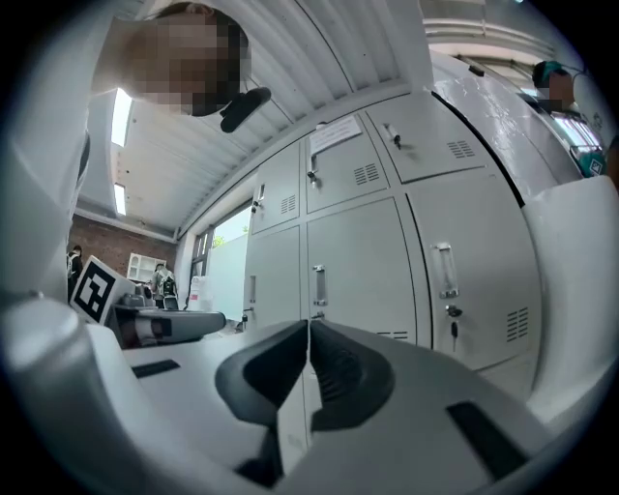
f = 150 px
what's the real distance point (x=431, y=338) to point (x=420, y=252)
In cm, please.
Approximately 18.3cm
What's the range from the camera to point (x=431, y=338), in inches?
Approximately 8.5in
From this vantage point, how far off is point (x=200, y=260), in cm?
Approximately 275.5cm
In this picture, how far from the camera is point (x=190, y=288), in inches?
Approximately 109.1in
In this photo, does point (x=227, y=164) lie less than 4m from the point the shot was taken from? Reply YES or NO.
YES
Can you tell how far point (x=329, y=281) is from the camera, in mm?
Approximately 368mm
